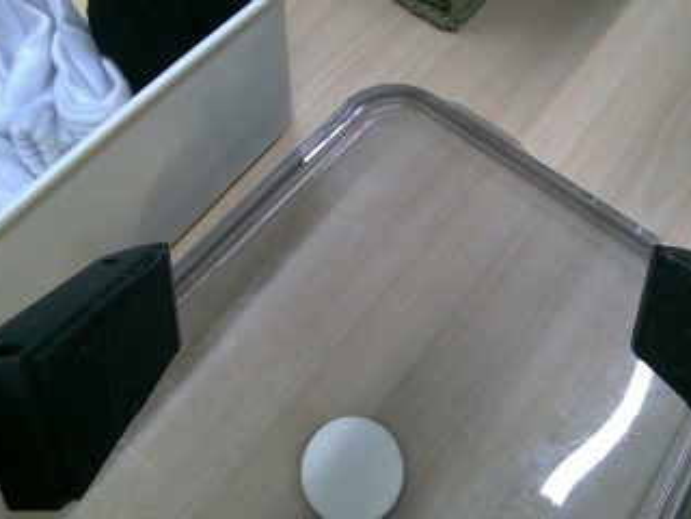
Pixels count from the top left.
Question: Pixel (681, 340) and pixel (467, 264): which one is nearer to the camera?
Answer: Pixel (681, 340)

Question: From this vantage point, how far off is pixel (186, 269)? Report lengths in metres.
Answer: 0.195 m

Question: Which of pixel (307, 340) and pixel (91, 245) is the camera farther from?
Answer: Pixel (307, 340)

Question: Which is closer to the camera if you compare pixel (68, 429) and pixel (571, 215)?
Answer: Pixel (68, 429)

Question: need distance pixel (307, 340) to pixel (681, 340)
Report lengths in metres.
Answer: 0.131 m

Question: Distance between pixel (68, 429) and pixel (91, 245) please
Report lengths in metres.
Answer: 0.105 m

